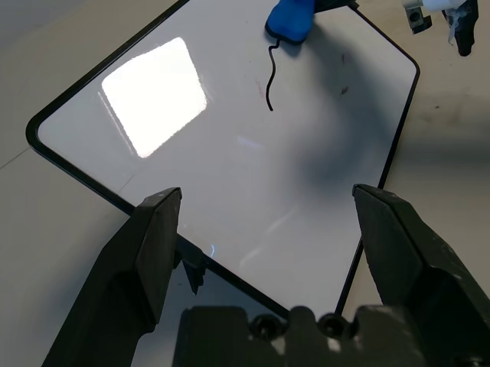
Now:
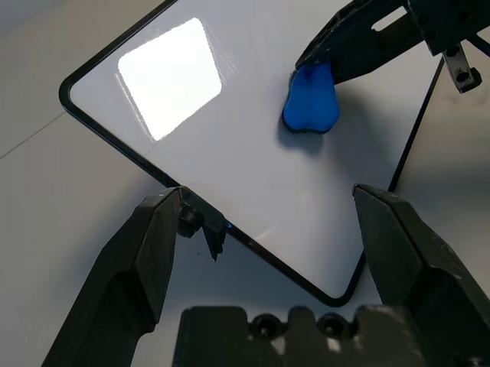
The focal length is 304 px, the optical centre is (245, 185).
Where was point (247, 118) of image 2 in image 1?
[229, 137]
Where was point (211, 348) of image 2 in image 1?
on the gripper
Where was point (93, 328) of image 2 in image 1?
on the gripper
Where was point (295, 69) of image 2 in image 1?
moved
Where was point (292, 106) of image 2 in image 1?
moved
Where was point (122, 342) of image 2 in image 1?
on the gripper
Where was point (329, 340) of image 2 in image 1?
on the gripper
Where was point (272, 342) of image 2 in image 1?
on the gripper
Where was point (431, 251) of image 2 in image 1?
on the gripper
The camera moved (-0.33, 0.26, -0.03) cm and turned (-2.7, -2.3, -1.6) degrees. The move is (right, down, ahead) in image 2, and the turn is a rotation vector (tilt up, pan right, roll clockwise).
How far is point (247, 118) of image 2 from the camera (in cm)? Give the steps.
In image 1: (229, 137)
Lens distortion: small
Corrected for the turn = (229, 137) rotated by (2.7, 2.3, 1.6) degrees = (243, 122)
Parallax in x = 243 − 247 = -4 px, too small to triangulate
Depth ≈ 20.6 cm
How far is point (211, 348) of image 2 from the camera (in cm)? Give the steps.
In image 1: it moves with the camera, so can't triangulate
Depth ≈ 5.9 cm
